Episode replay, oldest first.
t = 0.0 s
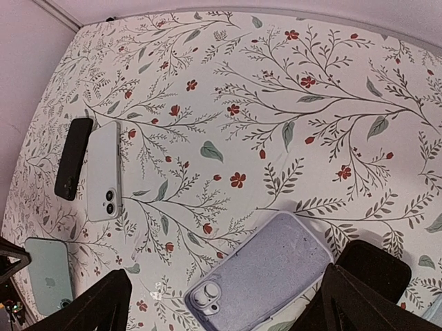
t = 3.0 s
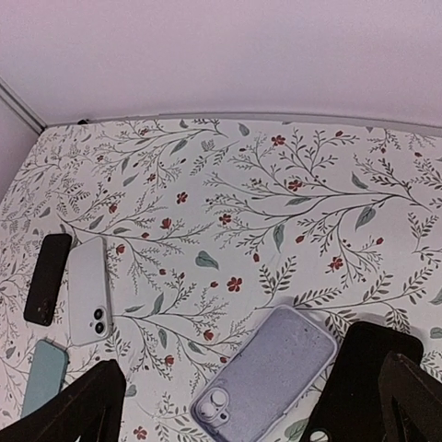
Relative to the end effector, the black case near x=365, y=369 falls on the right.
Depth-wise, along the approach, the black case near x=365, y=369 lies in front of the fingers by 102 mm.
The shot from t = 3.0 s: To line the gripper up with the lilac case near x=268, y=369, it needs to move 20 mm to the right.
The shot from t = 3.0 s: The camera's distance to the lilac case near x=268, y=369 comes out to 275 mm.
